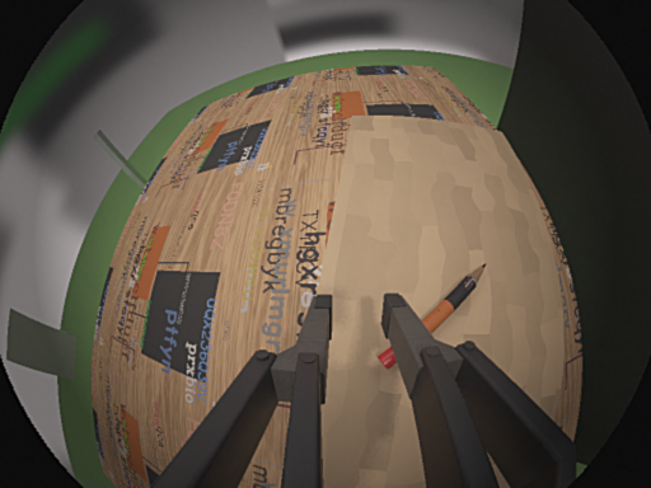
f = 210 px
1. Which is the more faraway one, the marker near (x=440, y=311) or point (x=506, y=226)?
point (x=506, y=226)
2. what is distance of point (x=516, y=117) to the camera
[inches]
16 inches
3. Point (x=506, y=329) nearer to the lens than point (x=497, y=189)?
yes
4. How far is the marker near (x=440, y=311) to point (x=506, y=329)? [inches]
3 inches
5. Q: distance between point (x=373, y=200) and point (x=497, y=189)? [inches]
7 inches
